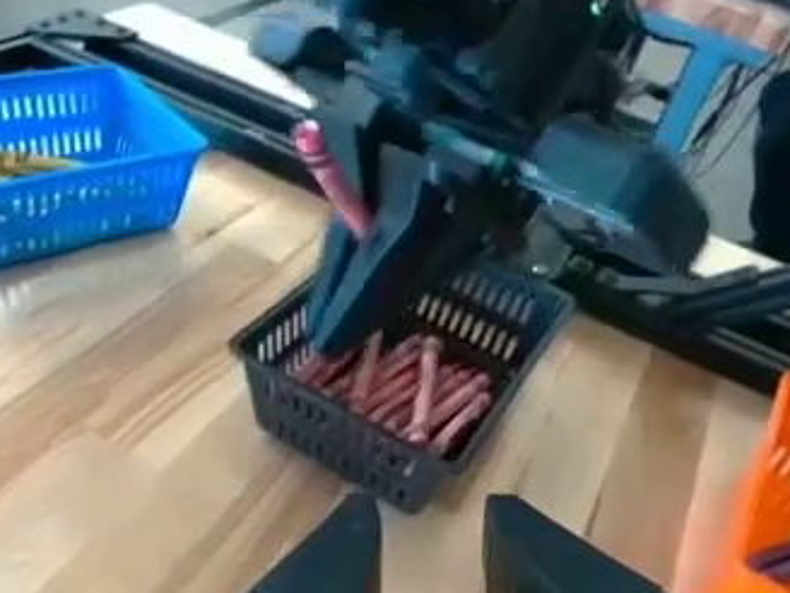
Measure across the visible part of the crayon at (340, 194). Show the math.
Physical size ≈ 4.4 cm
Edges: (298, 122), (364, 234)
Size in the image = sqrt((364 - 298)^2 + (234 - 122)^2) = 130 px
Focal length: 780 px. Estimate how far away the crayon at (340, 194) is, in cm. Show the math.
Distance from the camera = focal length * physical size / size in the image = 780 * 4.4 / 130 = 26.4 cm
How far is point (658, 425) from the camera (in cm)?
43.5
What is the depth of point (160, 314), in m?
0.42
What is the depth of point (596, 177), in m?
0.19
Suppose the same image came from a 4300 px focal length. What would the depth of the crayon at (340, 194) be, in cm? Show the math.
Distance from the camera = focal length * physical size / size in the image = 4300 * 4.4 / 130 = 145.5 cm
